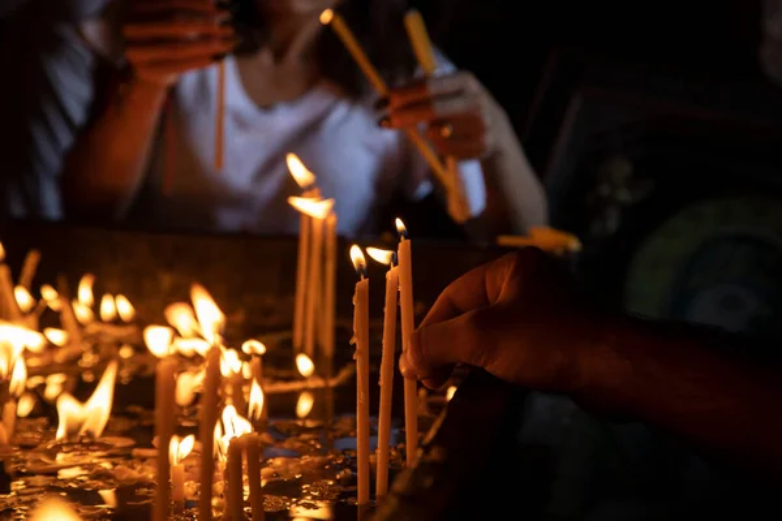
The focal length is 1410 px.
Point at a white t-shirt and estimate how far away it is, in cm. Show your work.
Position in the image: (263, 166)
Edges: (162, 153), (480, 171)
Size in pixels = √((480 - 162)² + (171 - 153)²) = 319 px
True size ≈ 44.0 cm
Depth = focal length × true size / size in pixels = 1410 × 44.0 / 319 = 194.5 cm
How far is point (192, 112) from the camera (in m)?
1.876
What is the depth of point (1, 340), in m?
0.947
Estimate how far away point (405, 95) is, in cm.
141.5
